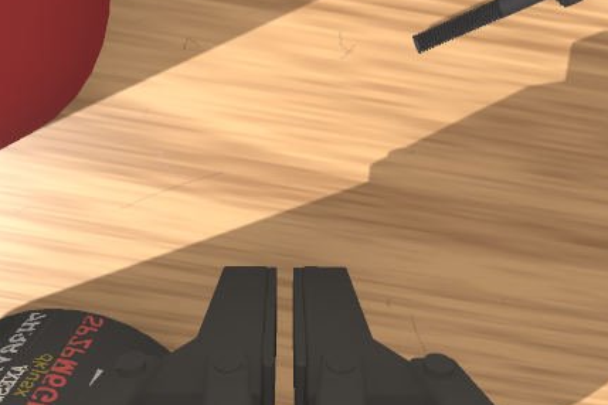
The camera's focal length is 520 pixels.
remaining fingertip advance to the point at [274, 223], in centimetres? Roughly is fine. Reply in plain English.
The approach-axis offset between the TCP and the point at [274, 223] is 1 cm.
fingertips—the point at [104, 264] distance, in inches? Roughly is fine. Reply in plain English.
The straight-line distance between the gripper tips and the point at [104, 264] is 2 in.
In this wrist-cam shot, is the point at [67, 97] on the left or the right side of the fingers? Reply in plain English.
To bring the tool in line with the point at [67, 97], nudge it left.
